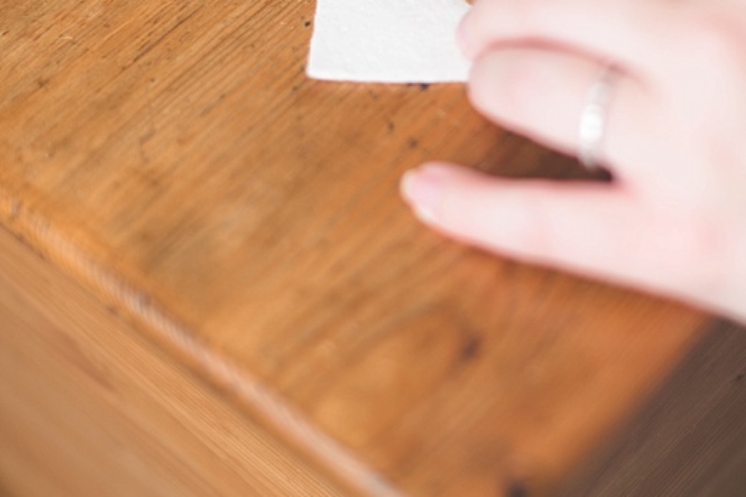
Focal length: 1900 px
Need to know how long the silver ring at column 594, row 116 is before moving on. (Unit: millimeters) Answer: 18
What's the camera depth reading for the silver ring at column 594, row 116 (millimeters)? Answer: 323
